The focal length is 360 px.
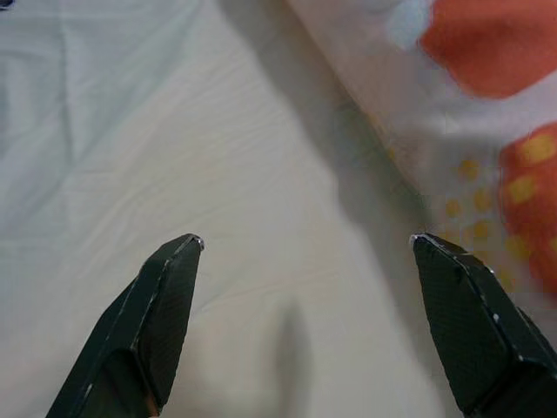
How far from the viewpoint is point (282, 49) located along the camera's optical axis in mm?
333

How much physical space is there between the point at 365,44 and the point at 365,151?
82 millimetres

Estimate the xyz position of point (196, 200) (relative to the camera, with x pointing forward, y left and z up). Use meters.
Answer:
(0.277, 0.065, 0.005)

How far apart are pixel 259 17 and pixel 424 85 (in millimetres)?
253

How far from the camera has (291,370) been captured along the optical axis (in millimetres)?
209

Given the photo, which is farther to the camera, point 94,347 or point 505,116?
point 505,116

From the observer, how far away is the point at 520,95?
0.140 meters

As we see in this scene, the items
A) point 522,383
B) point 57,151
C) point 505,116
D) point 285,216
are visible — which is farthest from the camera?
point 57,151

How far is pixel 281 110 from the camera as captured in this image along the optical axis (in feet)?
0.997

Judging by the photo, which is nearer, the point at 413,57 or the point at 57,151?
the point at 413,57

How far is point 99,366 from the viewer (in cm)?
6.2

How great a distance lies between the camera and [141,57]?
0.387m

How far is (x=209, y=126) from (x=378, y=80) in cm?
16.5

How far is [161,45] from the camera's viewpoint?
389mm

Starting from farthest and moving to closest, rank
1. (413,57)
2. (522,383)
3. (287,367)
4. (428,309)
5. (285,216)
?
1. (285,216)
2. (287,367)
3. (413,57)
4. (428,309)
5. (522,383)

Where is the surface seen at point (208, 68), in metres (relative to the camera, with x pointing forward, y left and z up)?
(0.349, 0.070, 0.138)

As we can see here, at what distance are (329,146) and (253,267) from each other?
110 mm

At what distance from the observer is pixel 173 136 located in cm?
31.5

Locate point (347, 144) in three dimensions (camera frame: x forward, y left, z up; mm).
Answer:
(269, -52, 48)

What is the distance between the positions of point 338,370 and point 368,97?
16.2 centimetres

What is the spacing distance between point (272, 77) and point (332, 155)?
107 millimetres

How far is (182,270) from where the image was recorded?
93 mm

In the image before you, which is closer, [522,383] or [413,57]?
[522,383]
